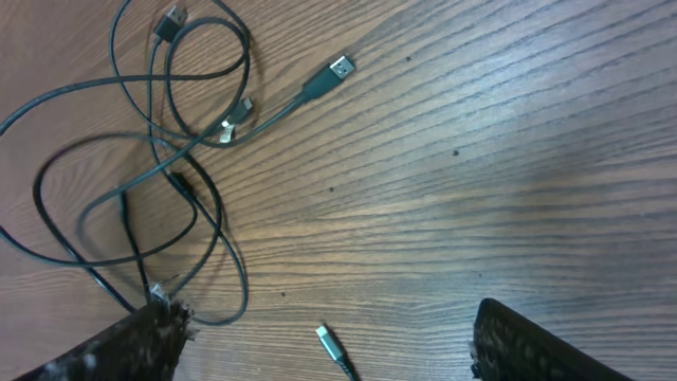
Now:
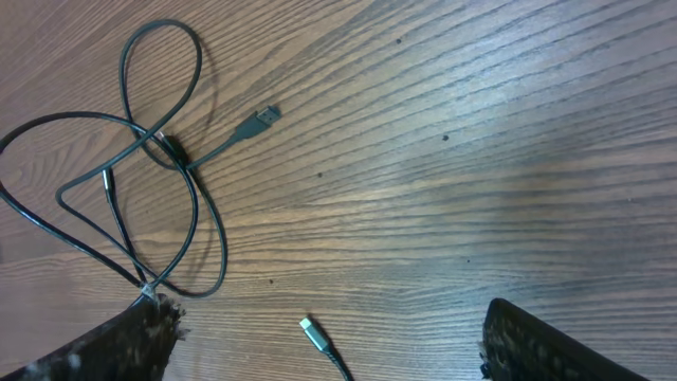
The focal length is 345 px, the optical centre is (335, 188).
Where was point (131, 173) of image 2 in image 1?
[146, 186]
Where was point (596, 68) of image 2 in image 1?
[605, 84]
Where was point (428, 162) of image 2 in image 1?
[439, 177]
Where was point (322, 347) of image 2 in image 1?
[336, 357]
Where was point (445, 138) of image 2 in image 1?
[456, 153]
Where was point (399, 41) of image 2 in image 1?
[409, 59]
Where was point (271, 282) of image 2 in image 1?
[283, 294]
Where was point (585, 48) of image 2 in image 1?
[594, 65]
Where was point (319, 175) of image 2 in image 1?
[331, 189]
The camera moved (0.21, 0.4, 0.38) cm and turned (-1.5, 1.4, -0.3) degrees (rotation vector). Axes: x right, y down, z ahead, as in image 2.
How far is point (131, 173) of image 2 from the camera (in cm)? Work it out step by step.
In image 1: (146, 186)
Lens distortion: small
With the camera's turn undone = (146, 186) rotated by (1.5, -1.4, 0.3) degrees = (135, 176)
Parallax in x = 135 − 131 = 4 px, too small to triangulate
Estimated depth ≈ 35.3 cm
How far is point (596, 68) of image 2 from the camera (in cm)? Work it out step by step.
In image 1: (605, 84)
Lens distortion: small
With the camera's turn undone = (605, 84) rotated by (1.5, -1.4, 0.3) degrees = (594, 77)
Parallax in y = 77 − 68 = 9 px, too small to triangulate
Estimated depth ≈ 17.4 cm
